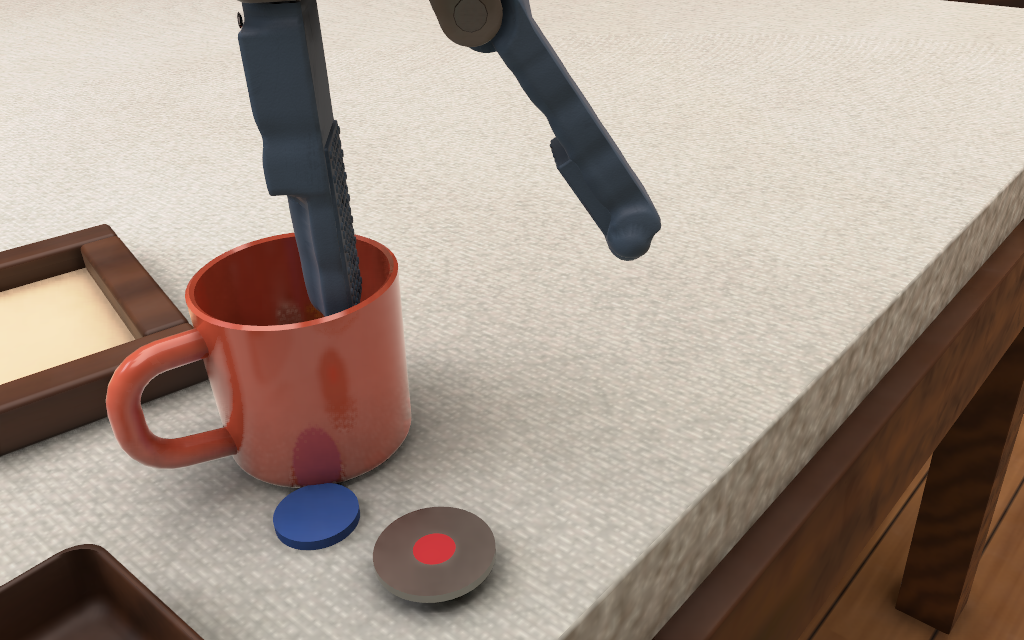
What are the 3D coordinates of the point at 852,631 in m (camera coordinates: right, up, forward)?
(0.444, -0.406, 1.187)

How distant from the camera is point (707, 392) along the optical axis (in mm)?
381

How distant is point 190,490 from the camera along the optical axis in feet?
1.121

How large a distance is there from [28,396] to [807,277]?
36.0 cm

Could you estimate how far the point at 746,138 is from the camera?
0.639 m

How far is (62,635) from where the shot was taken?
280 mm

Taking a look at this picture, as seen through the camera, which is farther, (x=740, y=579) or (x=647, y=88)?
(x=647, y=88)

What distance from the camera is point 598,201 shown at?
12.10 inches

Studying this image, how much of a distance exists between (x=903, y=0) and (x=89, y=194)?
2.751 feet

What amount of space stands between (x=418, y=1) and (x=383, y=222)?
636 mm

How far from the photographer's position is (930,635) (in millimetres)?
1176

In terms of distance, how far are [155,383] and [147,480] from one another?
55 mm

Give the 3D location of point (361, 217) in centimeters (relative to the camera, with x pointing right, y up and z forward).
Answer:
(-9.1, 6.2, 55.1)

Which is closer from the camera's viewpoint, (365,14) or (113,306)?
(113,306)

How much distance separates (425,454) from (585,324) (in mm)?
115

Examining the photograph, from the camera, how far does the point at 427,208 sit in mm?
558

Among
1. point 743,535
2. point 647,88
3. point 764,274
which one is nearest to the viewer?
point 743,535

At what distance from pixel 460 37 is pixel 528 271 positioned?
213mm

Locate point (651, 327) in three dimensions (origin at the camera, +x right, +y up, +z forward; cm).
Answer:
(6.5, -0.4, 42.7)

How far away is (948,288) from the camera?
516 mm

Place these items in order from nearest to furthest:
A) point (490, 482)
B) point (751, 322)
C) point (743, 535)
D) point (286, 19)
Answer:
point (286, 19) → point (490, 482) → point (743, 535) → point (751, 322)

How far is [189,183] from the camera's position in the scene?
612 millimetres

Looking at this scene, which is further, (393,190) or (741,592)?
(393,190)
